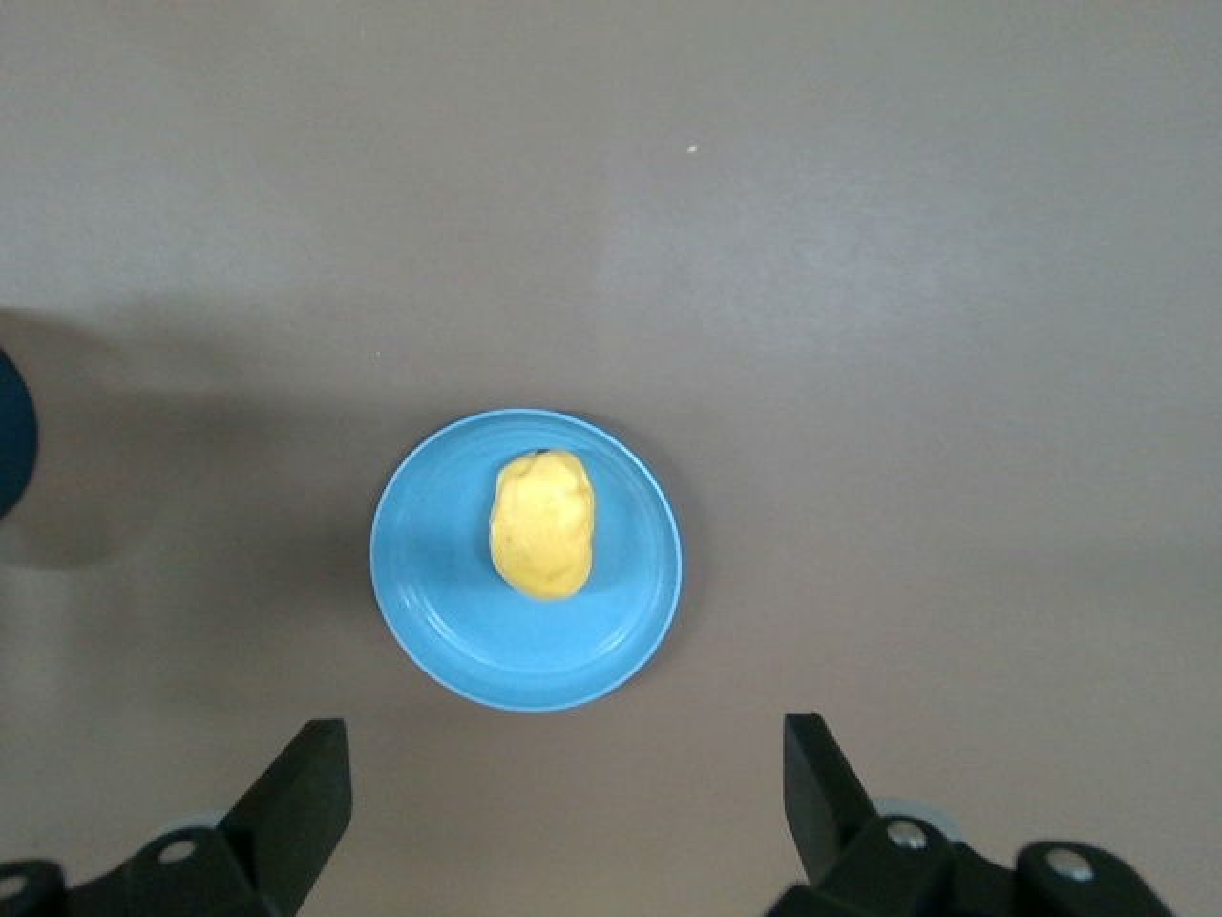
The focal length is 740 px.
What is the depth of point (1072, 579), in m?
0.465
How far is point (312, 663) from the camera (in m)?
0.507
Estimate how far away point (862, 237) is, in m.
0.439
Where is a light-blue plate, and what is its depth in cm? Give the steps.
Location: (506, 650)
Edge pixels: (371, 560), (680, 560)
Apparent size = 680 − 371 = 309 px
True size ≈ 19.7 cm
Depth = focal length × true size / apparent size = 740 × 19.7 / 309 = 47.2 cm
